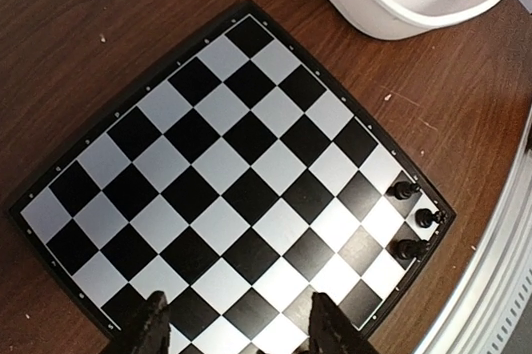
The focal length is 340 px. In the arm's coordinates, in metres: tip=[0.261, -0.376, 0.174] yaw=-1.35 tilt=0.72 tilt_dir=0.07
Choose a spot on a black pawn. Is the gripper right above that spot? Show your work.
Black pawn: pixel (404, 190)
Going straight down, the gripper lands at: (214, 265)
Gap right in the picture ~ 0.157 m
Gap up in the picture ~ 0.053 m
Picture right, in the arm's axes = (cos(yaw), sin(yaw)) = (cos(-1.35), sin(-1.35)) = (0.219, -0.976)
Picture up, in the arm's axes = (-sin(yaw), cos(yaw)) = (0.976, 0.219)
Move = gap right * picture right + gap up * picture up = 0.157 * (0.219, -0.976) + 0.053 * (0.976, 0.219) = (0.086, -0.142) m
New position = tip + move = (0.261, -0.376) + (0.086, -0.142) = (0.347, -0.518) m
Length of the move = sqrt(0.086**2 + (-0.142)**2) = 0.166 m
Lined up (within 0.02 m)? 0.166 >= 0.02, so no
